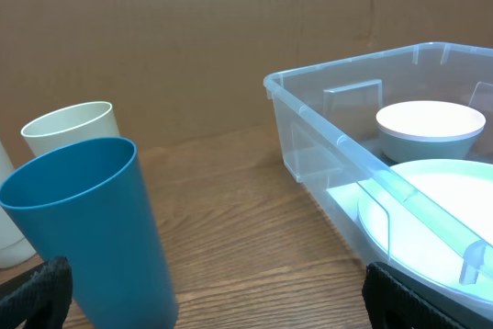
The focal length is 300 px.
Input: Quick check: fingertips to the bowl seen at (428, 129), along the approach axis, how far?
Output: The bowl seen at (428, 129): 11.3 in.
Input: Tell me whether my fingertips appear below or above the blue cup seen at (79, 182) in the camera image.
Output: The fingertips appear below the blue cup seen at (79, 182) in the camera image.
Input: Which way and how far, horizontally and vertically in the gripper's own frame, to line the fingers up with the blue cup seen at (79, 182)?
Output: The gripper should go 4.5 in left and 1.8 in down.
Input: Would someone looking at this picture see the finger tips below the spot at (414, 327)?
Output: No.
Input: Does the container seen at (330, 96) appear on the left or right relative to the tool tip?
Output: My answer: right.
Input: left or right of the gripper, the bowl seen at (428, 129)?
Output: right
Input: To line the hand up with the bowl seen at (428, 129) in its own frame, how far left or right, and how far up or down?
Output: In the gripper frame, pointing the fingers straight at the bowl seen at (428, 129) calls for a shift of 10.3 in right and 2.0 in down.
